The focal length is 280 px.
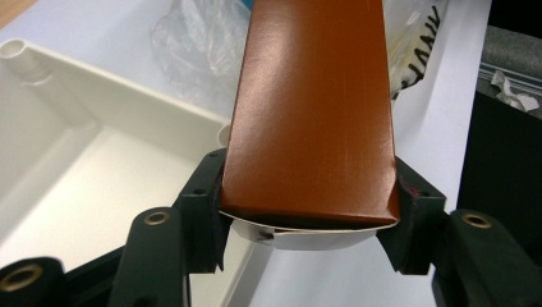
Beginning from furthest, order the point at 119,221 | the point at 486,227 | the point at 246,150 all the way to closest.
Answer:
1. the point at 119,221
2. the point at 246,150
3. the point at 486,227

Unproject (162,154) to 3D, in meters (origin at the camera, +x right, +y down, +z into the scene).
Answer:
(-0.093, 0.000, 0.239)

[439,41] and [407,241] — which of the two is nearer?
[407,241]

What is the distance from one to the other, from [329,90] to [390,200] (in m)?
0.041

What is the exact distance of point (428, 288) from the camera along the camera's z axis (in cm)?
19.1

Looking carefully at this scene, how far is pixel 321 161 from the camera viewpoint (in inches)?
3.31

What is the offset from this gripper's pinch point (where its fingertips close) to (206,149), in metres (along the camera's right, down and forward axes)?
(-0.056, -0.011, 0.085)

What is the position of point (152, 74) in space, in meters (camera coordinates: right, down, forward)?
(-0.121, -0.081, 0.282)

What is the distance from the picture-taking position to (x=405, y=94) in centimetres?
26.9

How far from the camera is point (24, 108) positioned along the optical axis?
0.687ft

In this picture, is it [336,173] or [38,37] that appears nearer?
[336,173]

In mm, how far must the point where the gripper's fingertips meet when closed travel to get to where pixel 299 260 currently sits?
112

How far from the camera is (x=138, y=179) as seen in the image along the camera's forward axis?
9.03 inches

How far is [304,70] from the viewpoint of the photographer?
0.097 metres

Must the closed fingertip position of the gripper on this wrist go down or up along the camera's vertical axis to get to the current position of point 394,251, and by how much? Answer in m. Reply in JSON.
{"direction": "down", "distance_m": 0.021}

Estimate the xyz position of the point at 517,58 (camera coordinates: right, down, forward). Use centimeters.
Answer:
(90.7, -35.3, 101.7)

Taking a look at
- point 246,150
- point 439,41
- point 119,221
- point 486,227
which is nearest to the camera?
point 486,227

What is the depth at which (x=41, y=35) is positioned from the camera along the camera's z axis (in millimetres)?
312

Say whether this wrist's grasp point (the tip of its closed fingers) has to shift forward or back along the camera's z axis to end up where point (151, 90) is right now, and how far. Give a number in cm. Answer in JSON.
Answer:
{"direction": "forward", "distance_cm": 5.7}

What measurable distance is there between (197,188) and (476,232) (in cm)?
6.8

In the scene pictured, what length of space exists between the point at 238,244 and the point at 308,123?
0.460 ft

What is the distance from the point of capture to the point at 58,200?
221 millimetres

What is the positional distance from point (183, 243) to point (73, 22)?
37.7cm

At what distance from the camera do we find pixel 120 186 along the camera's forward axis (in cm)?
22.7

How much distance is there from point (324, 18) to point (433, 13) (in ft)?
0.650

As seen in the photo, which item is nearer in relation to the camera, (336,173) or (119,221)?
(336,173)

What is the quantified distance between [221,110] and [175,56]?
0.062m
